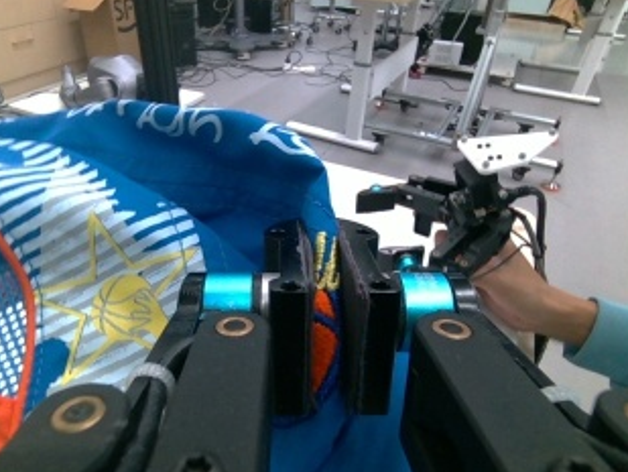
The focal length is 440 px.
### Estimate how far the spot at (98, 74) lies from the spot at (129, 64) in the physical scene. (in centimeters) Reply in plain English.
The estimated distance from the spot at (98, 74) to the spot at (129, 64) is 17.6 centimeters.

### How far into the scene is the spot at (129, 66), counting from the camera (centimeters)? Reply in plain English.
The z-distance from the camera to the spot at (129, 66) is 217.1 centimeters.

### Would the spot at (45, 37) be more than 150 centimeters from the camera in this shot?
Yes

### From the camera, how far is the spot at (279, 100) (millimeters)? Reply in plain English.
The range from the camera to the spot at (279, 100) is 2614 millimeters.

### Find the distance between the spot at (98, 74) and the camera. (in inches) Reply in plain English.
Seen from the camera, the spot at (98, 74) lies at a depth of 86.2 inches.

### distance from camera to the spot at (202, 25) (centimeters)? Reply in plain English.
The spot at (202, 25) is at a depth of 350.1 centimeters.

